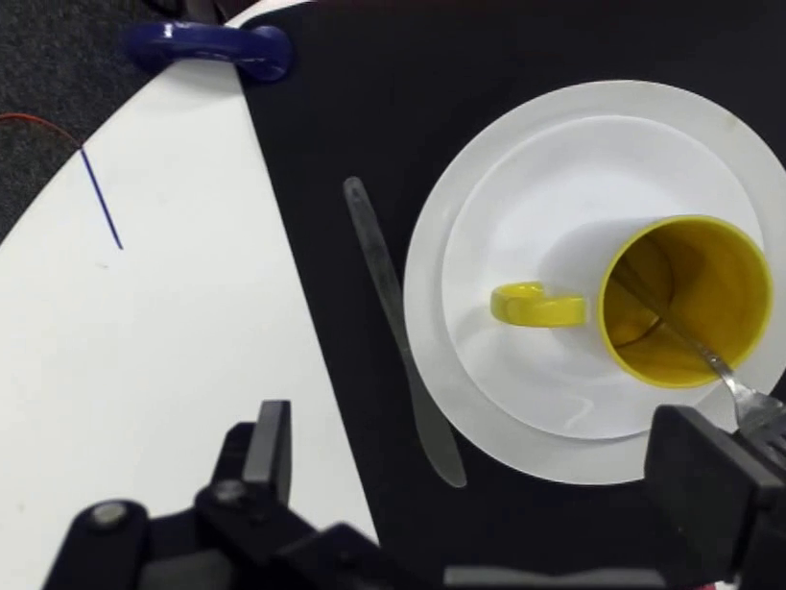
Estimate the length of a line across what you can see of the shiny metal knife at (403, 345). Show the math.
Real span: about 21.5 cm
Endpoints: (346, 180), (453, 486)
Span in pixels = sqrt((453 - 346)^2 + (486 - 180)^2) = 324 px
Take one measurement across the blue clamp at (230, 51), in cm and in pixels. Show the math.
Real span: about 9.6 cm
Endpoints: (123, 46), (292, 55)
Span in pixels = sqrt((292 - 123)^2 + (55 - 46)^2) = 169 px
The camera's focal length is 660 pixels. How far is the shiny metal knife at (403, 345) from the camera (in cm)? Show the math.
Depth = focal length * real span / span in pixels = 660 * 21.5 / 324 = 43.8 cm
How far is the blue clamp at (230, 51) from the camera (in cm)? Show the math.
Depth = focal length * real span / span in pixels = 660 * 9.6 / 169 = 37.5 cm
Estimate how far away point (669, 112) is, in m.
0.378
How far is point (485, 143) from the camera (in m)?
0.382
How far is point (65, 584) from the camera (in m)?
0.091
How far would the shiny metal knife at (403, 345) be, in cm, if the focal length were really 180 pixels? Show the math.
Depth = focal length * real span / span in pixels = 180 * 21.5 / 324 = 11.9 cm
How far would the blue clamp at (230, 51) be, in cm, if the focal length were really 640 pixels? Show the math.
Depth = focal length * real span / span in pixels = 640 * 9.6 / 169 = 36.4 cm
